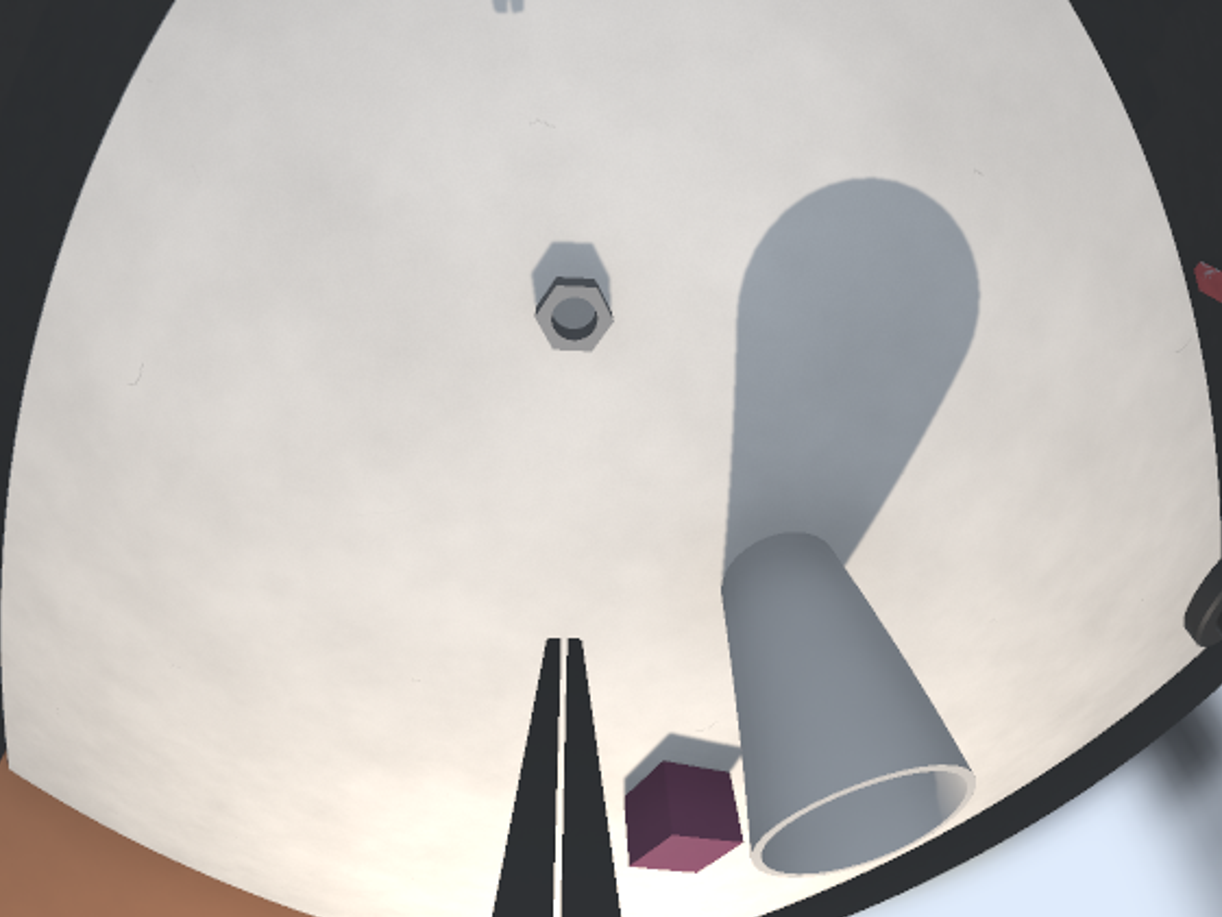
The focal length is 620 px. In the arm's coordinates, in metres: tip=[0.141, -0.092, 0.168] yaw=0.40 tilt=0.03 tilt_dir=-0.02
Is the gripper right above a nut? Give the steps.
Nut: at (565, 334)
Going straight down, the gripper lands at: (560, 398)
Error right in the picture ~ 0.000 m
Error up in the picture ~ 0.024 m
Picture right, in the arm's axes = (cos(yaw), sin(yaw)) = (cos(0.40), sin(0.40)) = (0.921, 0.389)
Picture up, in the arm's axes = (-sin(yaw), cos(yaw)) = (-0.389, 0.921)
Move = error right * picture right + error up * picture up = 0.000 * (0.921, 0.389) + 0.024 * (-0.389, 0.921) = (-0.009, 0.022) m
Target = tip + move = (0.141, -0.092) + (-0.009, 0.022) = (0.132, -0.070) m
Distance to move = sqrt((-0.009)**2 + 0.022**2) = 0.024 m
Lined up (within 0.02 m)? 0.024 >= 0.02, so no
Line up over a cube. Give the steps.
Cube: at (680, 817)
Going straight down, the gripper lands at: (560, 398)
Error right in the picture ~ 0.064 m
Error up in the picture ~ -0.214 m
Picture right, in the arm's axes = (cos(yaw), sin(yaw)) = (cos(0.40), sin(0.40)) = (0.921, 0.389)
Picture up, in the arm's axes = (-sin(yaw), cos(yaw)) = (-0.389, 0.921)
Move = error right * picture right + error up * picture up = 0.064 * (0.921, 0.389) + (-0.214) * (-0.389, 0.921) = (0.142, -0.172) m
Target = tip + move = (0.141, -0.092) + (0.142, -0.172) = (0.283, -0.264) m
Distance to move = sqrt(0.142**2 + (-0.172)**2) = 0.223 m
Lined up to begin with (within 0.02 m)? 0.223 >= 0.02, so no
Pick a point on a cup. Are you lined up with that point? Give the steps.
Cup: at (828, 717)
Going straight down, the gripper lands at: (560, 398)
Error right in the picture ~ 0.073 m
Error up in the picture ~ -0.049 m
Picture right, in the arm's axes = (cos(yaw), sin(yaw)) = (cos(0.40), sin(0.40)) = (0.921, 0.389)
Picture up, in the arm's axes = (-sin(yaw), cos(yaw)) = (-0.389, 0.921)
Move = error right * picture right + error up * picture up = 0.073 * (0.921, 0.389) + (-0.049) * (-0.389, 0.921) = (0.086, -0.017) m
Target = tip + move = (0.141, -0.092) + (0.086, -0.017) = (0.227, -0.109) m
Distance to move = sqrt(0.086**2 + (-0.017)**2) = 0.088 m
Lined up (within 0.02 m)? 0.088 >= 0.02, so no
